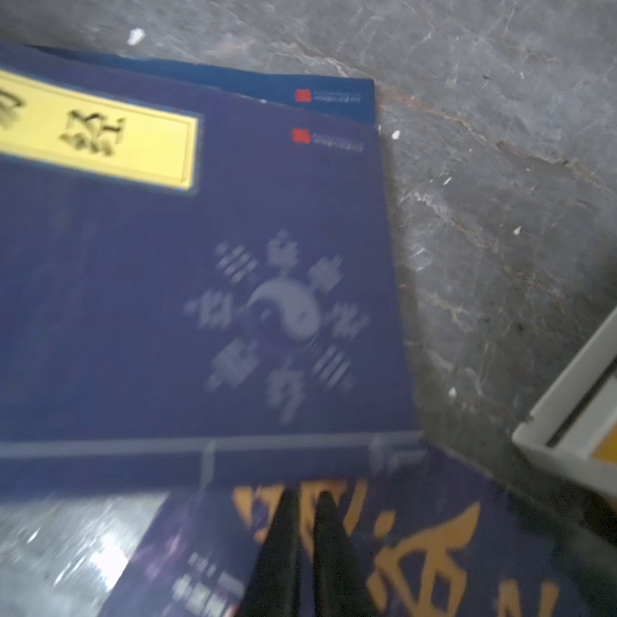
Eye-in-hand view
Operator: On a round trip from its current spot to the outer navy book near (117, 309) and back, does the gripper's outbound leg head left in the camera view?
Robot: yes
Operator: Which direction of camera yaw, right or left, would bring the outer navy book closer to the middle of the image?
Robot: left
